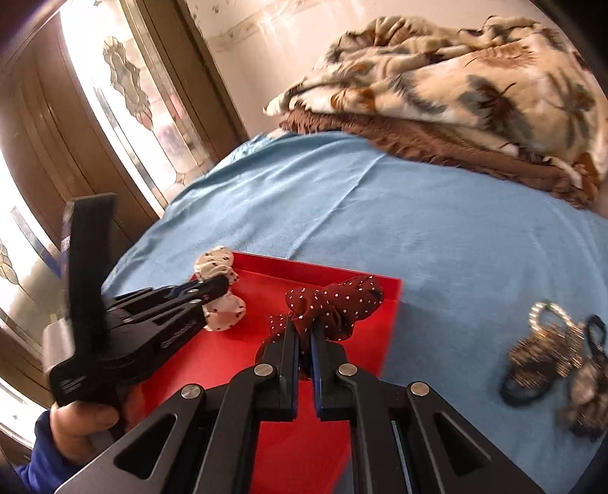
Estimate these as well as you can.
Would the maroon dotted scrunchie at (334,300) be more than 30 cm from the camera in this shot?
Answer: No.
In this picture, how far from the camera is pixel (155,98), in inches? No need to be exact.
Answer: 25 in.
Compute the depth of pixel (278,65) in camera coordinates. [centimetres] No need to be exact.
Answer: 72 cm.
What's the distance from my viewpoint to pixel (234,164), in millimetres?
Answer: 554 mm.
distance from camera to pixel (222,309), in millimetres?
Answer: 219 mm.
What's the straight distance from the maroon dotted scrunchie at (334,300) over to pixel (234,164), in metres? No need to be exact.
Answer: 0.54 m.
